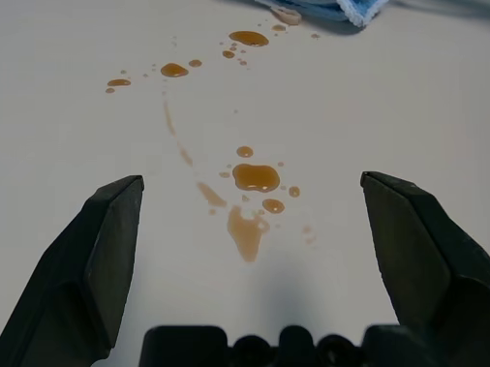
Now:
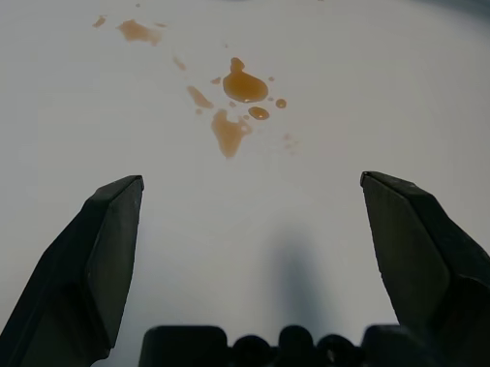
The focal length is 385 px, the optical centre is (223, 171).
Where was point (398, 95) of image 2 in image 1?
[405, 152]
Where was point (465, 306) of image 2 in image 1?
on the gripper
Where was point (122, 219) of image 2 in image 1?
on the gripper
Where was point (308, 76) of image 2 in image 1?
[313, 142]
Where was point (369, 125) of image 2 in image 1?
hidden
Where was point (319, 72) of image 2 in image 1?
[323, 136]
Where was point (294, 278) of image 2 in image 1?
out of view
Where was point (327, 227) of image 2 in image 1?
[355, 309]
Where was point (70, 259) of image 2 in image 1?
on the gripper
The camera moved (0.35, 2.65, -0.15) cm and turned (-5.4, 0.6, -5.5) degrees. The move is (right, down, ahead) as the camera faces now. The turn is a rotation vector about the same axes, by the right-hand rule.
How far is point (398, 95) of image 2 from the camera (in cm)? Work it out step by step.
Match in image 1: (405, 152)
Lens distortion: small
Corrected for the turn = (405, 152) rotated by (5.4, -0.6, 5.5) degrees = (404, 133)
Parallax in y = 133 - 95 = 38 px
Pixels from centre = 133 - 171 = -38 px
Depth = (focal length · move down - pixels from centre · move ahead) / parallax = (385 · 2.65 - (-38) · (-0.15)) / 38 = (1020.25 - 5.7) / 38 = 1014.55 / 38 = 26.7 cm
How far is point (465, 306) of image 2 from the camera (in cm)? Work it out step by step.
Match in image 1: it moves with the camera, so can't triangulate
Depth ≈ 7.7 cm
